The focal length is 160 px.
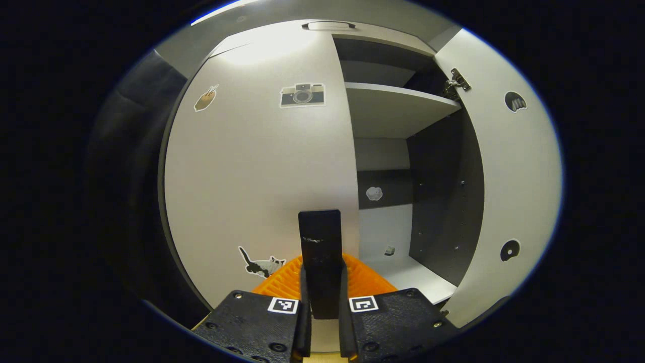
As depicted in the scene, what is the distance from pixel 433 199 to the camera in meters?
0.330

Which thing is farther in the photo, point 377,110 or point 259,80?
point 377,110

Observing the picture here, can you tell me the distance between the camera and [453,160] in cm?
24.2

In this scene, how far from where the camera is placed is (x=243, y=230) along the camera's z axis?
144 mm

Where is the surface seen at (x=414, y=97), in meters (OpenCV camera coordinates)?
(0.137, -0.144, 0.176)

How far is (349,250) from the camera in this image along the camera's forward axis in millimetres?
144

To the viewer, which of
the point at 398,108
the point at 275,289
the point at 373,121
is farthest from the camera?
the point at 373,121

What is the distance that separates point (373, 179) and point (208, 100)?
0.417 metres

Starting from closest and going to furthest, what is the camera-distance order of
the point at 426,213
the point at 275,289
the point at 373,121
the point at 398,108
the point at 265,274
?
1. the point at 275,289
2. the point at 265,274
3. the point at 398,108
4. the point at 373,121
5. the point at 426,213

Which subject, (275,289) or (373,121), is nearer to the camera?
(275,289)

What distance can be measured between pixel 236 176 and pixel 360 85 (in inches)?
7.50

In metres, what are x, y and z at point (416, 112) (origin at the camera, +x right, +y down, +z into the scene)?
(0.173, -0.147, 0.230)

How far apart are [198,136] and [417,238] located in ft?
1.855

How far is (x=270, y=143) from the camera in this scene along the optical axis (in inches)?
5.74

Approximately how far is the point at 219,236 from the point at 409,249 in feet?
1.729

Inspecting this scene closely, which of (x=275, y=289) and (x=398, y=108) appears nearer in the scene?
(x=275, y=289)

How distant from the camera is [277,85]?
148 mm

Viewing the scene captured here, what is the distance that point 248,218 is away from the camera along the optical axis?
0.472 ft

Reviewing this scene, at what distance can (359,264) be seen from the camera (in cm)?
11.4

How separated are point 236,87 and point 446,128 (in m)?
0.379

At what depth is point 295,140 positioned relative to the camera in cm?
14.6

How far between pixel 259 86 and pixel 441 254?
0.502m

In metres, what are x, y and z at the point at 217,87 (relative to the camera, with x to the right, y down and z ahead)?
(-0.145, -0.150, 0.149)
